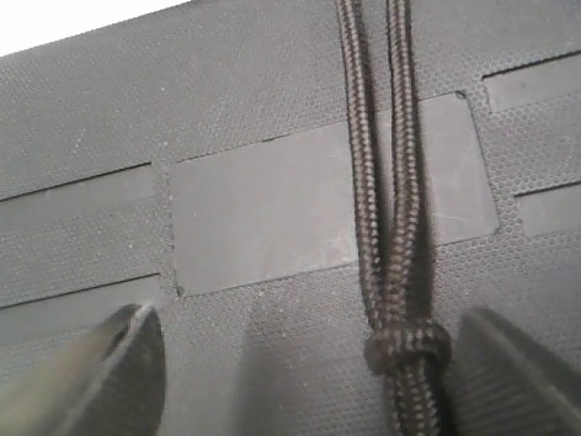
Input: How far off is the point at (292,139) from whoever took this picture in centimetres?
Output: 17
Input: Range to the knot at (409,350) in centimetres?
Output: 13
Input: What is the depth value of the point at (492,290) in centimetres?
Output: 15
